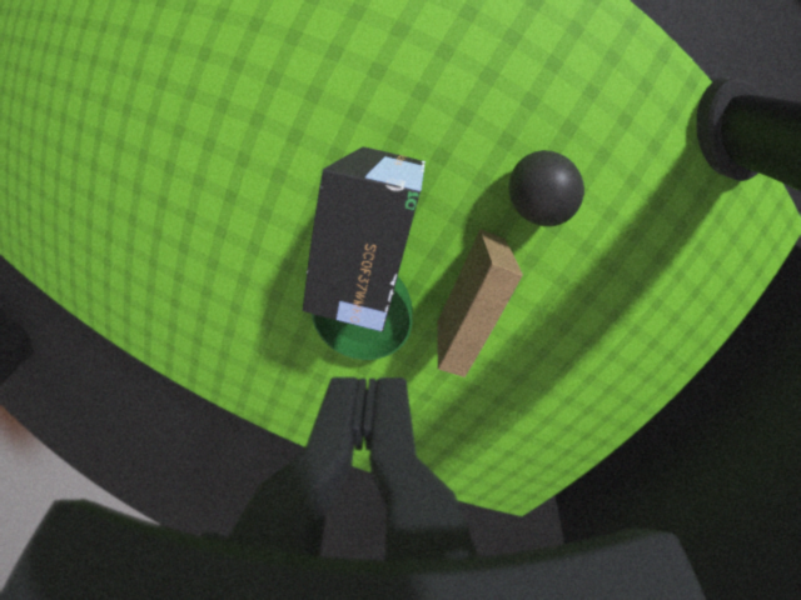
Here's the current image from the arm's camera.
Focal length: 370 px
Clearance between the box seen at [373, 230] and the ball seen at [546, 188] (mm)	59
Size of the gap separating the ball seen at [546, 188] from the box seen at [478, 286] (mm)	26
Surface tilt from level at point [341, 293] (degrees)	0
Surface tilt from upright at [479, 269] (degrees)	0
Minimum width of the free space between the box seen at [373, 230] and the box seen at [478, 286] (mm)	51
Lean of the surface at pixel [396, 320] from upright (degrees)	90
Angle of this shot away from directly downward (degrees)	30
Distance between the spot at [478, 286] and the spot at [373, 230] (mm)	89
